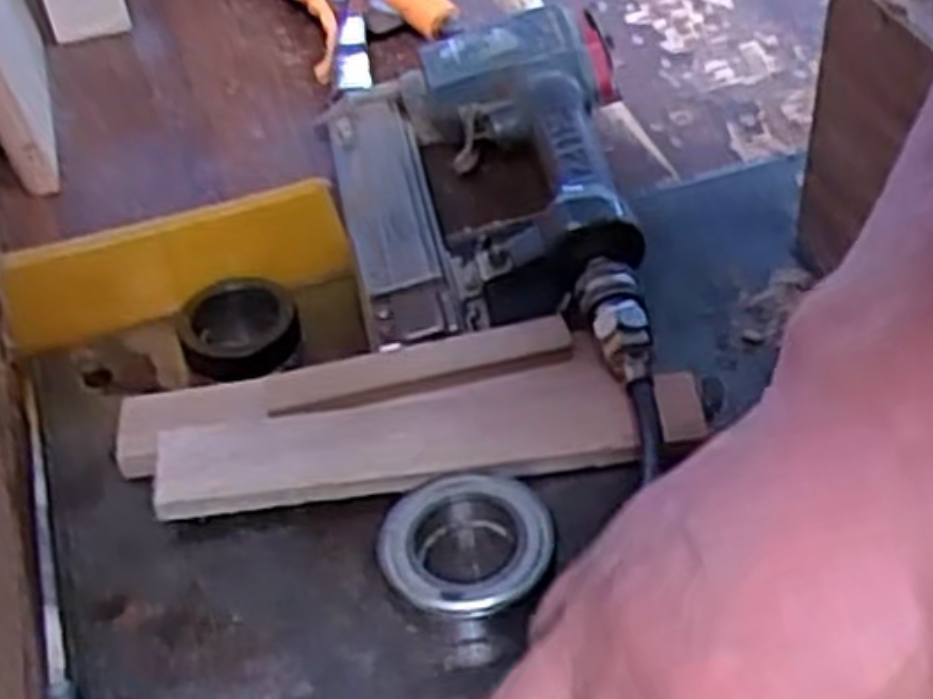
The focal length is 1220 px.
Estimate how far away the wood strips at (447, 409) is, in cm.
46.5
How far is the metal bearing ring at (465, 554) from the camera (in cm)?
42.4
